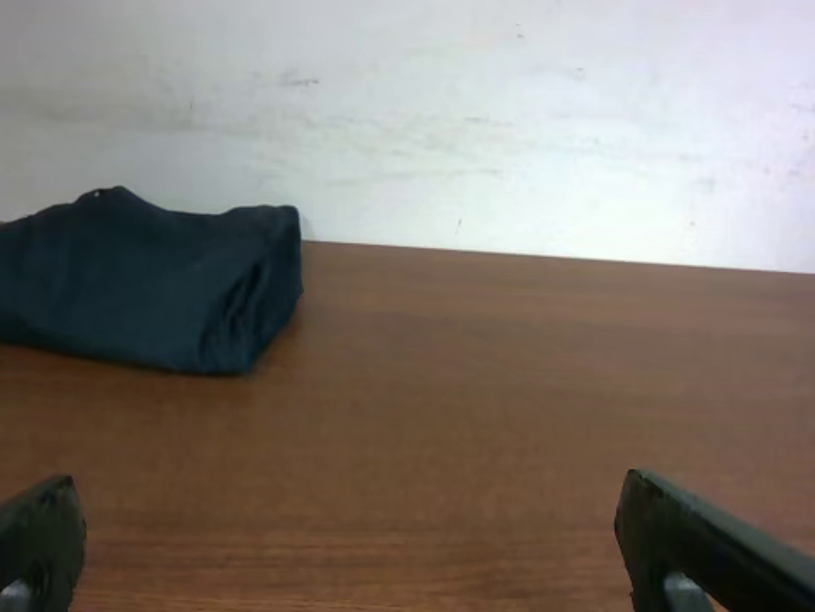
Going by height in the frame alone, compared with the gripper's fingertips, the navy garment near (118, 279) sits higher.
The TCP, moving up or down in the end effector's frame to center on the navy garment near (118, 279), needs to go 9 centimetres down.
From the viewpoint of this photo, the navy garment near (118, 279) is 42 centimetres away.
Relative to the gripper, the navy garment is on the left.
